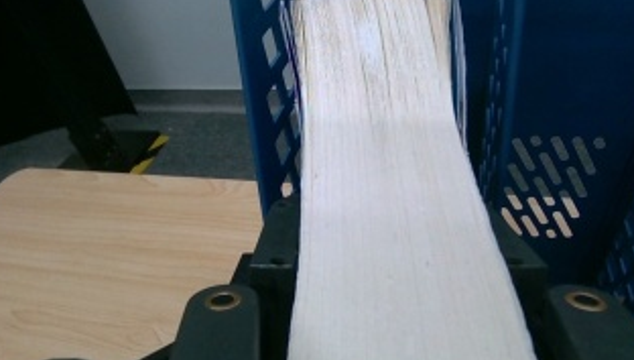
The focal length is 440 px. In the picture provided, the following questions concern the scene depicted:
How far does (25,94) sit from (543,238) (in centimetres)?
161.3

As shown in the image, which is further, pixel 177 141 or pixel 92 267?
pixel 177 141

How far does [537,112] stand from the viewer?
0.752ft

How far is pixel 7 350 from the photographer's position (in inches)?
14.37

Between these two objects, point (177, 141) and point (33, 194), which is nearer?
point (33, 194)

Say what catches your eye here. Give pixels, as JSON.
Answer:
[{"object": "book", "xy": [387, 190]}]

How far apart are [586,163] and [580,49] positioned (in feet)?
0.23

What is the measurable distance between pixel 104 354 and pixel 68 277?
0.10 metres

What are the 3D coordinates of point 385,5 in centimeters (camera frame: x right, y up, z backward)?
(2.2, 5.7, -14.5)

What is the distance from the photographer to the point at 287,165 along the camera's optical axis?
0.19 metres

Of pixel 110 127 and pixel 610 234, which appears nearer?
pixel 610 234

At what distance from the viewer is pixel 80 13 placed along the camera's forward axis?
52.47 inches

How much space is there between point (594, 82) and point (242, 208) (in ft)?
1.05

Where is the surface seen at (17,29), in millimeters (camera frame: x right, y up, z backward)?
(-831, 417, -1279)

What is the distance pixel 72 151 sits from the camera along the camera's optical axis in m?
1.60

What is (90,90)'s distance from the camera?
146.5 cm

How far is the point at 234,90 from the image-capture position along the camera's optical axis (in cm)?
165.4

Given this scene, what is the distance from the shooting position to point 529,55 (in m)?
0.21
